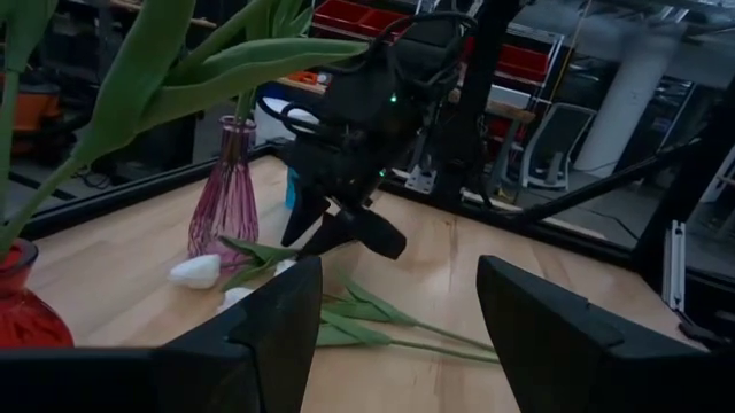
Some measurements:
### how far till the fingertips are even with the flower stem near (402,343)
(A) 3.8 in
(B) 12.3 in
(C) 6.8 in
C

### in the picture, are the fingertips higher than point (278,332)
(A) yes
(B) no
A

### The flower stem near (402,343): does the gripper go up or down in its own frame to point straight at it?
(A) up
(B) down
B

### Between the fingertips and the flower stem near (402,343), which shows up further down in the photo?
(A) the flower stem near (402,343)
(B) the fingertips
A

